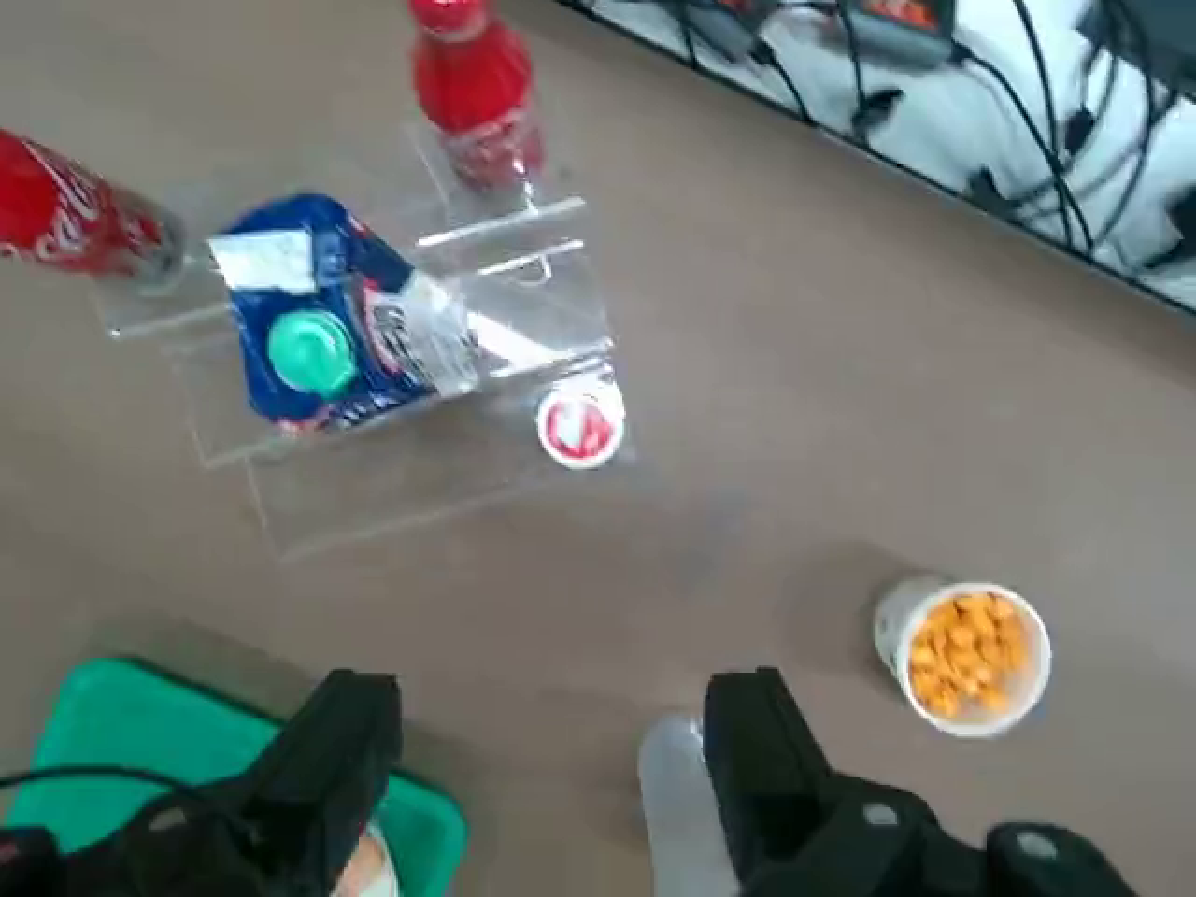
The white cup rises 68 mm from the work surface.
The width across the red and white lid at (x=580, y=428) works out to 55 mm.
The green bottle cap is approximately 32 mm in width.
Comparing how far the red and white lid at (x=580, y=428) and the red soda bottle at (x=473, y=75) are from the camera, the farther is the red and white lid.
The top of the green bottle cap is 287 mm above the work surface.
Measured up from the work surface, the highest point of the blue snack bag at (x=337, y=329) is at 293 mm.
